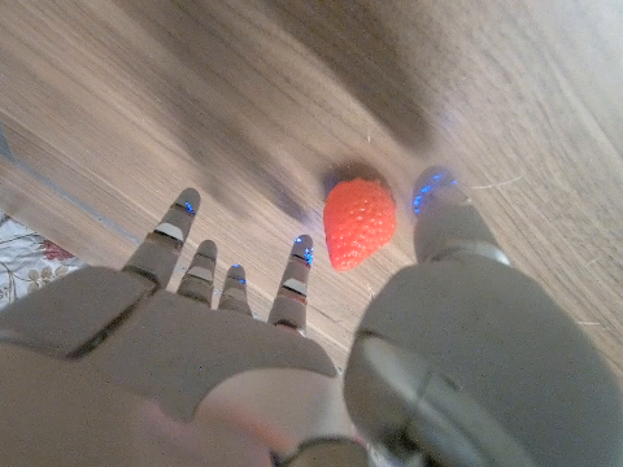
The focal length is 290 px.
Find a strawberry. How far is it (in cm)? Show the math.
Pixel: (356, 221)
Endpoints: (323, 225), (396, 225)
Span in the image = 396 - 323 = 73 px
Real span: about 3.6 cm
Distance from the camera = focal length * real span / span in the image = 290 * 3.6 / 73 = 14.3 cm
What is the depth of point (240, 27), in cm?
13.0
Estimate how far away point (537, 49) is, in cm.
9.9
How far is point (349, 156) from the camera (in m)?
0.16
